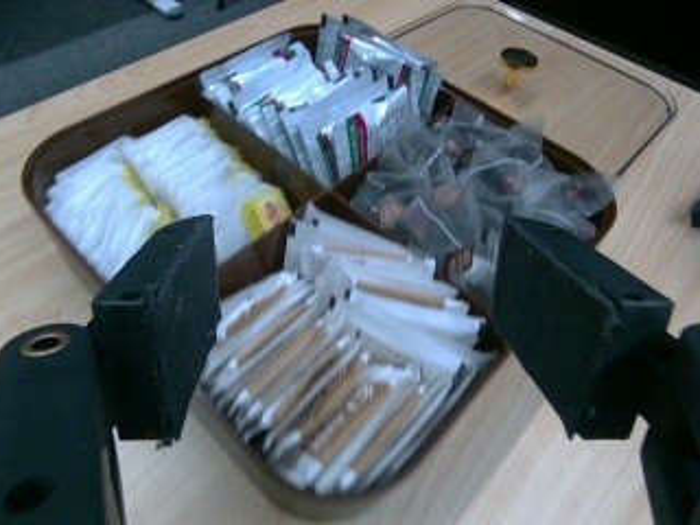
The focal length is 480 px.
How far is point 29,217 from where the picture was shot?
295mm

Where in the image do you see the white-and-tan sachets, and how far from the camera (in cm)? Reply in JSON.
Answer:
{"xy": [342, 362], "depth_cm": 20.9}

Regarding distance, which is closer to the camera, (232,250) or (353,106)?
(232,250)

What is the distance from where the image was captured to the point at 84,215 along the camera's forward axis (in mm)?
251

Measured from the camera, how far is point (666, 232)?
355 millimetres

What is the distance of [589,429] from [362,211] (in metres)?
0.211

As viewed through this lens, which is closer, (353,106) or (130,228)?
(130,228)

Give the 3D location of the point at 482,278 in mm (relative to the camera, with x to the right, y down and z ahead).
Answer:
(65, 8, 240)

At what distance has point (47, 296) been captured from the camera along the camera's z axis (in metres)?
0.264

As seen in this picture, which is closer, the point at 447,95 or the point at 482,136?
the point at 482,136

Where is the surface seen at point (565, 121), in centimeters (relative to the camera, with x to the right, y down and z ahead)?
(18.7, -12.3, 42.3)

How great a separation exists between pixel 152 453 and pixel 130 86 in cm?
30.6

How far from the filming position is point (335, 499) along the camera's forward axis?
16.9cm

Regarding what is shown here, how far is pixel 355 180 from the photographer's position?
0.926 ft

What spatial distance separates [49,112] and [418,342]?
337mm

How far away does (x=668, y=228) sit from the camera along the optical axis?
358mm

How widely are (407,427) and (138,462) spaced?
0.129 meters

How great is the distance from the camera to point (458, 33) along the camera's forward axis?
496 millimetres
